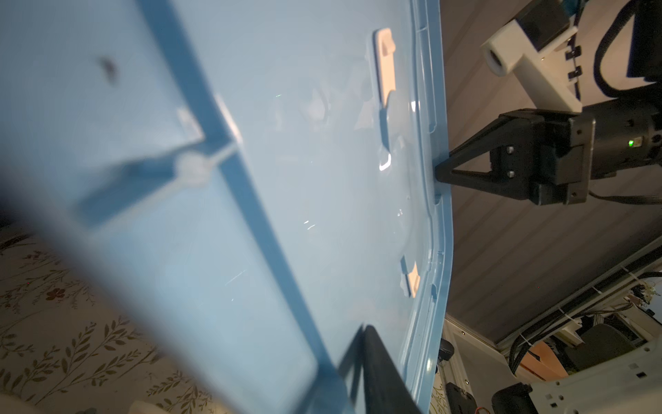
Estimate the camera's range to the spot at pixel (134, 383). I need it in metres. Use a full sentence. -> Along the camera's viewing axis, the spot at pixel (134, 383) is 0.252m out.
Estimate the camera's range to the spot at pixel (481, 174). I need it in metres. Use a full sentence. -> Along the camera's viewing axis, the spot at pixel (481, 174) is 0.233m out.
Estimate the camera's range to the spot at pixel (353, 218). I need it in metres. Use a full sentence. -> Along the camera's viewing axis, the spot at pixel (353, 218) is 0.081m out.
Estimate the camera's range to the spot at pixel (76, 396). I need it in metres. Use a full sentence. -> Along the camera's viewing axis, the spot at pixel (76, 396) is 0.225m out.
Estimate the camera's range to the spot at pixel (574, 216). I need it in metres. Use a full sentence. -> Along the camera's viewing axis, the spot at pixel (574, 216) is 0.522m out.
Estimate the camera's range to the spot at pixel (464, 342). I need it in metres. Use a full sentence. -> Along the camera's viewing axis, the spot at pixel (464, 342) is 0.625m out.
